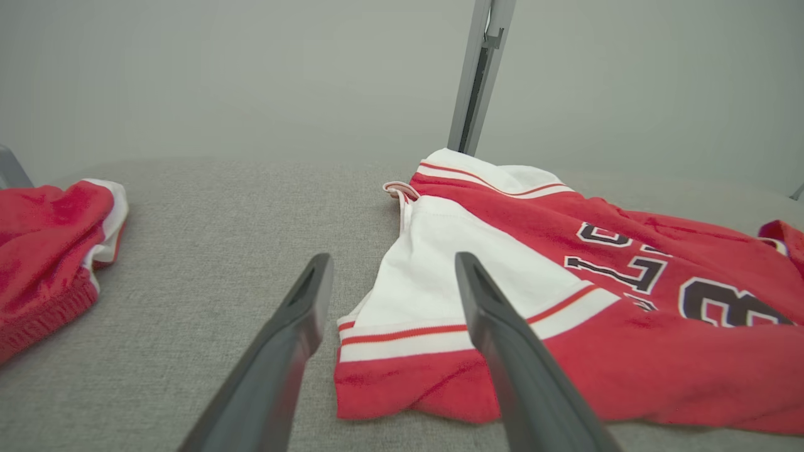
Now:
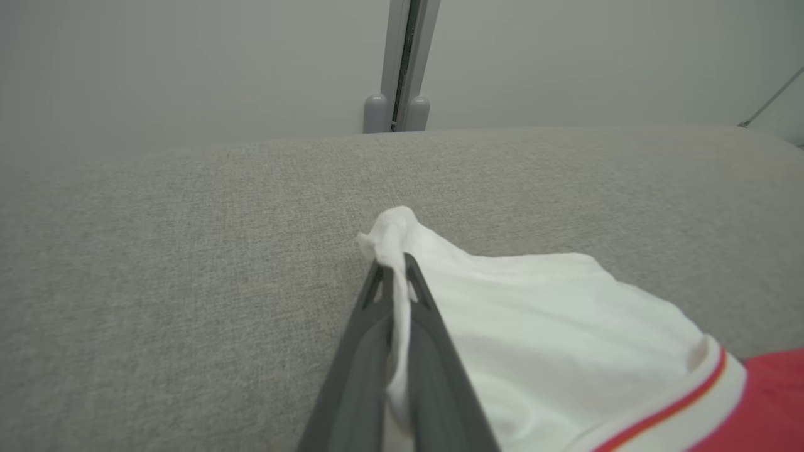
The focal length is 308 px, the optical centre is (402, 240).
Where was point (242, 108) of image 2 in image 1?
[360, 160]
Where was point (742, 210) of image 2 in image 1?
[705, 212]
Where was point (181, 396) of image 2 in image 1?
[357, 212]
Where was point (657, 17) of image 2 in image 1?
[683, 99]
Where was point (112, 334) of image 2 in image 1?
[332, 197]
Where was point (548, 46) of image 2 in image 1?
[585, 123]
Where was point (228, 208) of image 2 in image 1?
[371, 173]
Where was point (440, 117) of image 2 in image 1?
hidden
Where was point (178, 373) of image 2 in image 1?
[356, 207]
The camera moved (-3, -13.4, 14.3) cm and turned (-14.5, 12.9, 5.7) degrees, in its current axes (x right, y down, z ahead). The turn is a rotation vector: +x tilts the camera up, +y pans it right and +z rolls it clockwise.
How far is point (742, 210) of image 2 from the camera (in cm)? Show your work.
Same point in image 1: (705, 212)
Lens distortion: too large to triangulate
Depth by eye: about 25.1 cm
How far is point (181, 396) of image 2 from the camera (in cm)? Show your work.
Same point in image 1: (357, 212)
Lens distortion: small
With the camera's turn undone = (357, 212) rotated by (14.5, -12.9, -5.7) degrees = (270, 134)
Shift in y = 134 - 396 = -262 px
Pixels from centre = 134 - 240 = -106 px
Depth = (focal length * move down - pixels from centre * move ahead) / shift = (308 * (-13.4) - (-106) * 14.3) / (-262) = (-4127.2 - (-1515.8)) / (-262) = -2611.4 / (-262) = 10.0 cm
